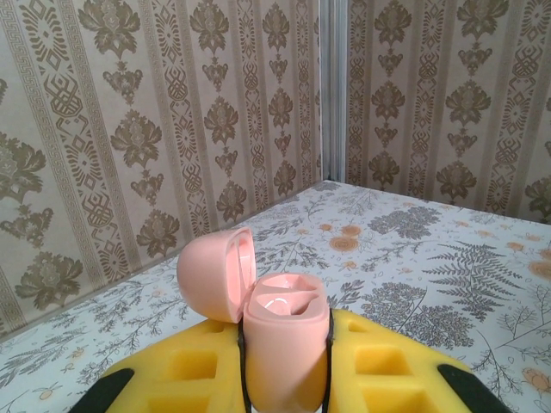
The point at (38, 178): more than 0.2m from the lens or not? Yes
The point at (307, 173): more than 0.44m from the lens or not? Yes
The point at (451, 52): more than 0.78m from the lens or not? No
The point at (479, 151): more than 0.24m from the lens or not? Yes
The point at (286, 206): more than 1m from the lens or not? No
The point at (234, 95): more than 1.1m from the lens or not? No
